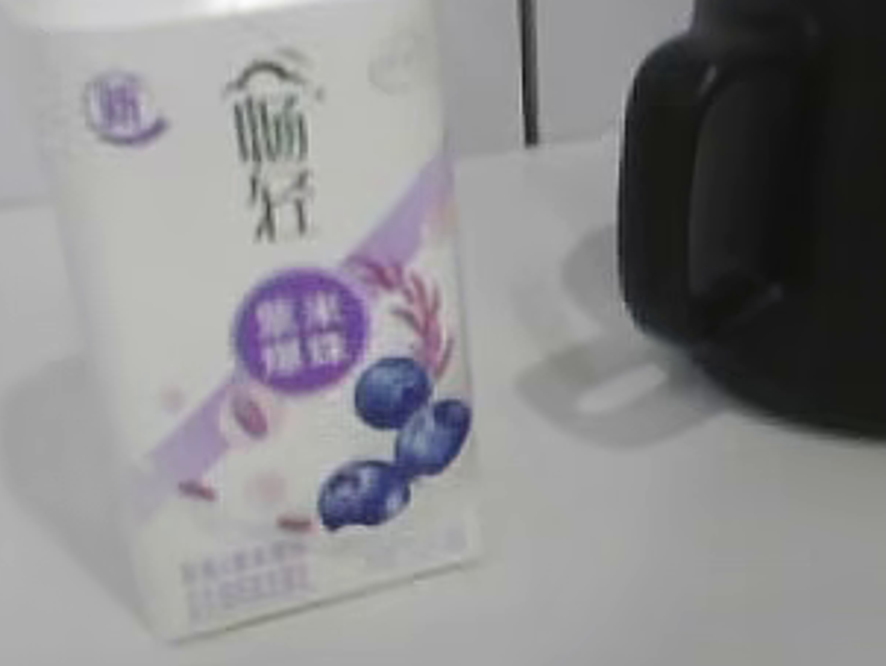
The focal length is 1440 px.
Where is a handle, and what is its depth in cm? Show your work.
Position in the image: (693, 66)
Opposite edges: (648, 328), (730, 31)
Span in pixels = √((730 - 648)² + (328 - 31)²) = 308 px
Actual span ≈ 5.0 cm
Depth = focal length × actual span / span in pixels = 1440 × 5.0 / 308 = 23.4 cm
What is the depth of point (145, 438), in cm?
19.7
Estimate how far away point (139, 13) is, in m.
0.174
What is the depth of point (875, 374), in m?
0.250
